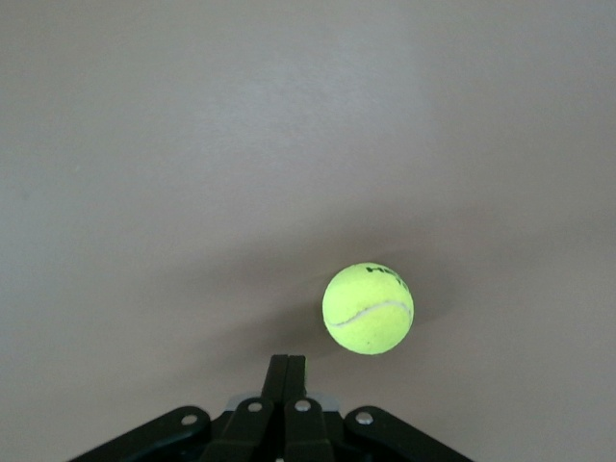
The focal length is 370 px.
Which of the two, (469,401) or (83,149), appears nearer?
(83,149)

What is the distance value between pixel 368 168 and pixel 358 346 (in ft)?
0.427

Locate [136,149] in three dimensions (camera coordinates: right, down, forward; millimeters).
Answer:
(-131, -64, 277)

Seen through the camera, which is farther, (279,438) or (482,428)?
(482,428)

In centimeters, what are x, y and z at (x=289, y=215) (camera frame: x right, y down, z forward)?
(-1.7, -1.5, 28.7)

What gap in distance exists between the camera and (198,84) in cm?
27.1

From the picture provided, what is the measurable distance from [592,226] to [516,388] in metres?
0.147

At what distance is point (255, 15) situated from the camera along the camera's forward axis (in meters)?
0.264

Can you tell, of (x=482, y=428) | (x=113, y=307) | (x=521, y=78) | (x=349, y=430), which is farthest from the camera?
(x=482, y=428)

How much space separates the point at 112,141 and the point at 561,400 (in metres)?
0.423

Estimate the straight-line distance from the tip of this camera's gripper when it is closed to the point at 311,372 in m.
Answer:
0.153

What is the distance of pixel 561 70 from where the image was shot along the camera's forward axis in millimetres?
275

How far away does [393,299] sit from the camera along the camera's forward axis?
253 millimetres

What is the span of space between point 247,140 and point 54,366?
24.3 centimetres

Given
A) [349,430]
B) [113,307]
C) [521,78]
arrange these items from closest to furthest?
[349,430], [521,78], [113,307]

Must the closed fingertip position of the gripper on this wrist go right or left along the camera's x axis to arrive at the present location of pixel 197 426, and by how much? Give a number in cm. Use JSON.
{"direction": "left", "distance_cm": 2.2}

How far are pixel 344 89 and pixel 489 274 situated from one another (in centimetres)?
18.4

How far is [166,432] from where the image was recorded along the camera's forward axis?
103mm

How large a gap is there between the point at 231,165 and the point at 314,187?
0.211ft

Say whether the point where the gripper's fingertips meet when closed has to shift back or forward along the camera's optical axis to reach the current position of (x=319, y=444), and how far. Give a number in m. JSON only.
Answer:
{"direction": "back", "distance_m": 0.072}

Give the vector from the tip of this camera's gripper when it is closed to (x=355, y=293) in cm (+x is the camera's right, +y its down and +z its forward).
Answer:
(4.1, -2.3, 9.1)

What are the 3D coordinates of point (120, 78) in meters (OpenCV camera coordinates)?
(-0.138, -0.114, 0.269)

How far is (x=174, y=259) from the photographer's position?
0.291 metres

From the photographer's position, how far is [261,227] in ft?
0.947

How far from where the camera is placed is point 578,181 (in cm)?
28.8

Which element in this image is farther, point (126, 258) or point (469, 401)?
point (469, 401)

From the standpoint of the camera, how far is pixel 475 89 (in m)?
0.276
